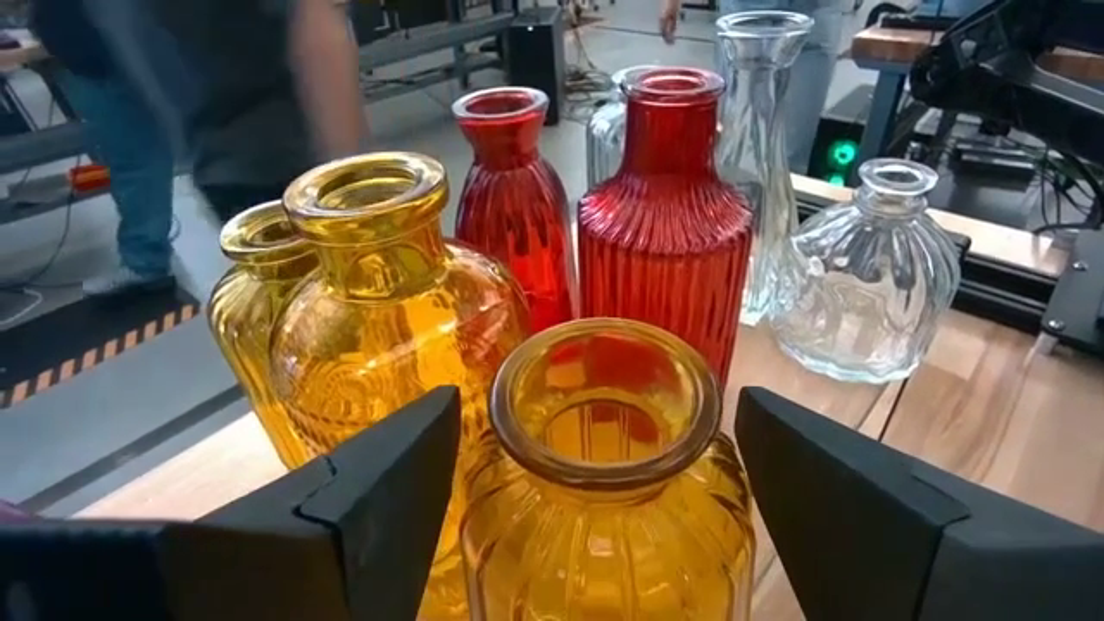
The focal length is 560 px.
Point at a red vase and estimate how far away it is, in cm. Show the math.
Pixel: (511, 216)
Edges: (458, 212), (566, 205)
Size in the image = sqrt((566 - 458)^2 + (212 - 205)^2) = 108 px
Real size ≈ 4.4 cm
Depth = focal length * real size / size in the image = 560 * 4.4 / 108 = 22.8 cm
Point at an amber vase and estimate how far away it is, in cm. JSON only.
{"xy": [273, 257], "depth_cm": 16.3}
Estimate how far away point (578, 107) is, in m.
3.568
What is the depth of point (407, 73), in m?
3.643
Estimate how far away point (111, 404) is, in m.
1.690
